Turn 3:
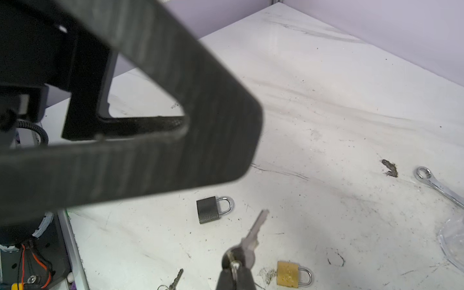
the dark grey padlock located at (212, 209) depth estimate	12 inches
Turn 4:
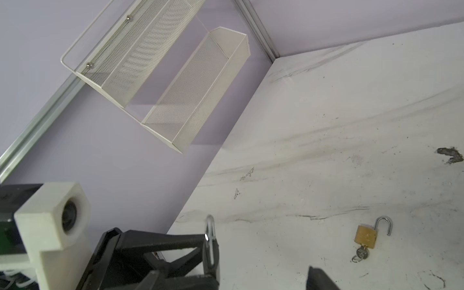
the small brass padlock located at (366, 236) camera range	12 inches
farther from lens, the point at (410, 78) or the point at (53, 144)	the point at (53, 144)
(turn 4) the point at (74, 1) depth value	19 inches
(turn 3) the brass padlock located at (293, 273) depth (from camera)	10 inches
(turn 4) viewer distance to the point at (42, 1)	18 inches
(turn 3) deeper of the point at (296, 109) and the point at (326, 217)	the point at (296, 109)
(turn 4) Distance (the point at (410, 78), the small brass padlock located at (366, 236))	12 inches
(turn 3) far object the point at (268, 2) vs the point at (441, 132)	the point at (268, 2)
